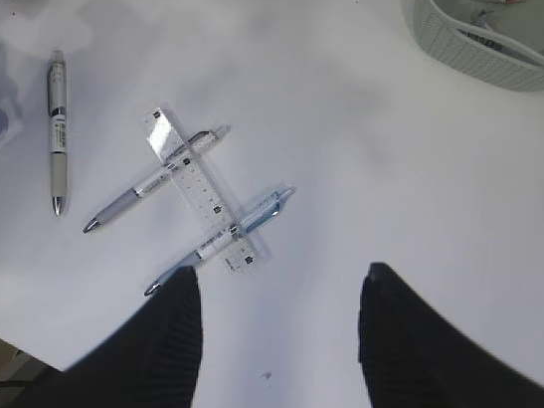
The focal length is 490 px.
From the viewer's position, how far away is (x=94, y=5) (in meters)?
0.45

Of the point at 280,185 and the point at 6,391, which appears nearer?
the point at 280,185

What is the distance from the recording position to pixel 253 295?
1.364ft

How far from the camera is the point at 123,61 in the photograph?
446mm

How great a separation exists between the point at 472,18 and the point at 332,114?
153mm

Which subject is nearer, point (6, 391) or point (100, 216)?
point (100, 216)

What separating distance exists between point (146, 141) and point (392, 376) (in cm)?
37.7

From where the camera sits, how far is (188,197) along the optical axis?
428 millimetres

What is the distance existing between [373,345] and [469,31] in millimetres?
299

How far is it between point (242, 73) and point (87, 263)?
0.702ft

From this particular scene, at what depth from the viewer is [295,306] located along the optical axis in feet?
1.35

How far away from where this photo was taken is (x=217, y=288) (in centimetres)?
41.8

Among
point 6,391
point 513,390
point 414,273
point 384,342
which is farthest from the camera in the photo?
point 6,391

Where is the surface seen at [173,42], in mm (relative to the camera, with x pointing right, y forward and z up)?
(-91, 445, 149)

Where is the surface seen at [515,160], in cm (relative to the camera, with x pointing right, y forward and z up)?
(20.8, 41.4, 3.7)

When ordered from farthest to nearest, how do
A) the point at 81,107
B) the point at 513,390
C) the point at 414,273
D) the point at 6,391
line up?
the point at 6,391, the point at 81,107, the point at 414,273, the point at 513,390

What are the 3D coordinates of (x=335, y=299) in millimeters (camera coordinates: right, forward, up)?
(53, 411, -79)

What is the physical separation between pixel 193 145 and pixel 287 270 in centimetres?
13.5

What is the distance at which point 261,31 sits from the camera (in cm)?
44.1

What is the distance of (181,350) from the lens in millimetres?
102

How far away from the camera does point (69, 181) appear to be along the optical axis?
1.429 ft

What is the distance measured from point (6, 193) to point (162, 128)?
0.15m

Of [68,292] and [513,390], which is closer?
[513,390]
